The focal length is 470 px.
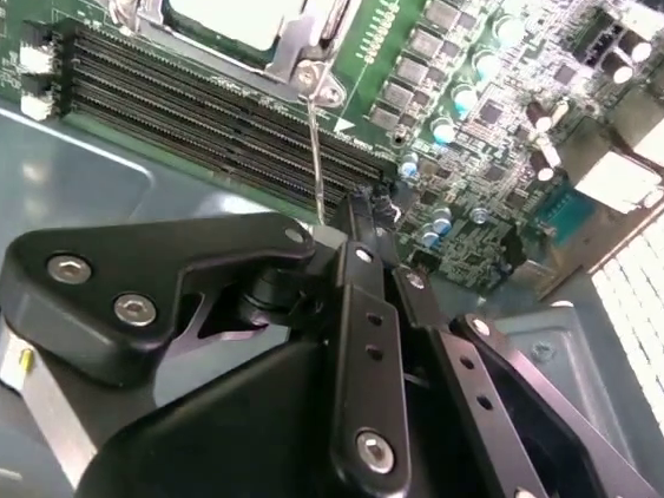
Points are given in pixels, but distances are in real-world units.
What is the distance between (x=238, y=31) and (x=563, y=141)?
0.131m

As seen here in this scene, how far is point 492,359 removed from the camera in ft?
0.353

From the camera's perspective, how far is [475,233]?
219 mm

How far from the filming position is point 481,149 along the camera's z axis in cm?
19.2

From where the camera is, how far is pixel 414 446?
0.075m

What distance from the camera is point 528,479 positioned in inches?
2.73

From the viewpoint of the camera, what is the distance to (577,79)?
0.171m

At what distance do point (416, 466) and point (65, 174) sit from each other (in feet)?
0.586

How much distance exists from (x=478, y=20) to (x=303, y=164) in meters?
0.086

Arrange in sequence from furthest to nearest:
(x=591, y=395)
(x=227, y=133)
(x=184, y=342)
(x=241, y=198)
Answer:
(x=241, y=198), (x=227, y=133), (x=591, y=395), (x=184, y=342)

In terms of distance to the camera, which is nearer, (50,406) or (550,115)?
(50,406)

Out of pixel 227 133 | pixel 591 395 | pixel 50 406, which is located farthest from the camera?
pixel 227 133

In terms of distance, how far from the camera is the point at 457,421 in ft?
0.255

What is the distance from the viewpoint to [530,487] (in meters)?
0.068

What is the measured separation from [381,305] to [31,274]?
2.47 inches

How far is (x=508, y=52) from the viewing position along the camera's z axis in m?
0.167

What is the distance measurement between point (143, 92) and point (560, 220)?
7.17 inches

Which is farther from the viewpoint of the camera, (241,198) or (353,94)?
(241,198)

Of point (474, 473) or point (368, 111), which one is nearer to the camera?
point (474, 473)

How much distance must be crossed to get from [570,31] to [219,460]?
173 mm

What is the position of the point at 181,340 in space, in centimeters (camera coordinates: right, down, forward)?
(-2.9, 1.8, 9.1)

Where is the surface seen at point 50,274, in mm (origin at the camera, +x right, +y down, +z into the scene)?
(-42, 4, 68)

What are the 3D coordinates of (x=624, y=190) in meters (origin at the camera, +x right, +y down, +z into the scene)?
(0.103, -0.020, 0.165)
